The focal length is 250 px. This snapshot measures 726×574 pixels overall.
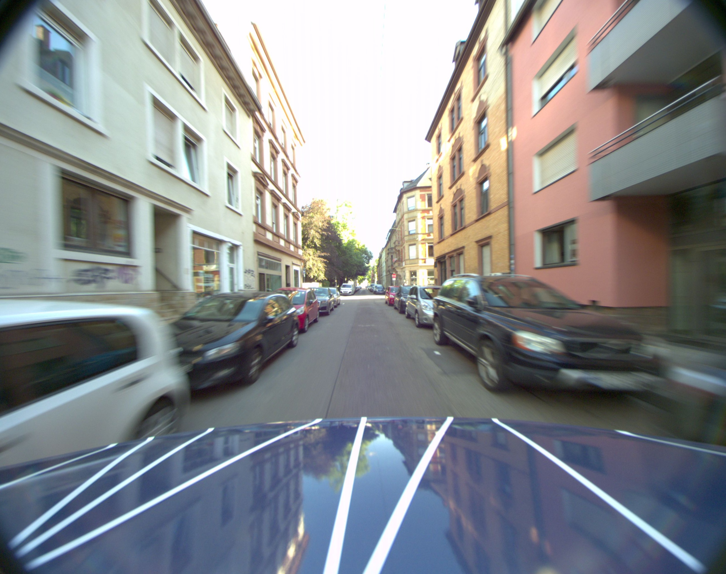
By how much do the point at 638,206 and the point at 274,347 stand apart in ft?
29.6

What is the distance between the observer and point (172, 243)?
7998 mm

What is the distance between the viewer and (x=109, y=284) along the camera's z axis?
581 centimetres

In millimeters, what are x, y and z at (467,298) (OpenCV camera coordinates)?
(2066, 164, 5118)

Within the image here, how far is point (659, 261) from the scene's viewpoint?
6.18 meters

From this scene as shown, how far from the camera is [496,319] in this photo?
13.1 ft

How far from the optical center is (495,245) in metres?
12.0

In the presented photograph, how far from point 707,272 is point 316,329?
36.7 ft

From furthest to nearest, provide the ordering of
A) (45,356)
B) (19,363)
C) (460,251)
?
(460,251) > (45,356) > (19,363)

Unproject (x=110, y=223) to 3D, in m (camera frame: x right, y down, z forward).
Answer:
(-6.63, -1.73, 6.65)

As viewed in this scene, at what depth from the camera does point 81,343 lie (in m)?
1.82

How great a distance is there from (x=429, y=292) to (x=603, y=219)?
207 inches

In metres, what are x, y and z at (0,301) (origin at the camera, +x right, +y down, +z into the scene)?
(-5.78, 0.19, 4.05)

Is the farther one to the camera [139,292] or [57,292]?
[139,292]

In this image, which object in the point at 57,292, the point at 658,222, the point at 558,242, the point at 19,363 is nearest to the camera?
the point at 19,363

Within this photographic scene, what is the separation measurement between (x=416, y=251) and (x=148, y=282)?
32.8 m

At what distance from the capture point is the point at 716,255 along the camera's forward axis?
210 inches

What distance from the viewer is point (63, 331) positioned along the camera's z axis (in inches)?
73.6

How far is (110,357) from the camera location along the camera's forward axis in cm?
214

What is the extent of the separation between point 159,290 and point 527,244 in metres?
12.9

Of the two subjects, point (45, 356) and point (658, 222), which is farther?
point (658, 222)

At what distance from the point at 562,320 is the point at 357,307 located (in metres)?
15.6

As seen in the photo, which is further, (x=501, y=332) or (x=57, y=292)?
(x=57, y=292)
